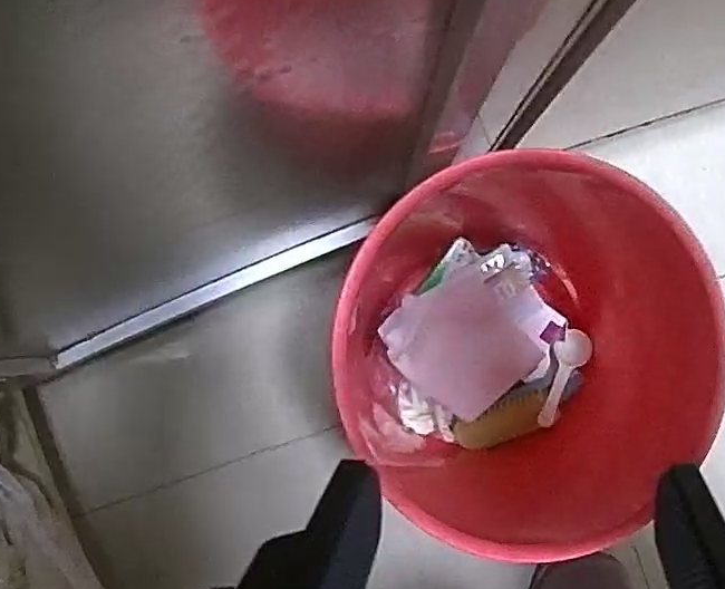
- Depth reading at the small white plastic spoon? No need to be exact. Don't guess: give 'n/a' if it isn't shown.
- 18 inches
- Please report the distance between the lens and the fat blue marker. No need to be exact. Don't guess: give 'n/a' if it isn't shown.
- n/a
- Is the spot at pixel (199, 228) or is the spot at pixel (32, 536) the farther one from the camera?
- the spot at pixel (32, 536)
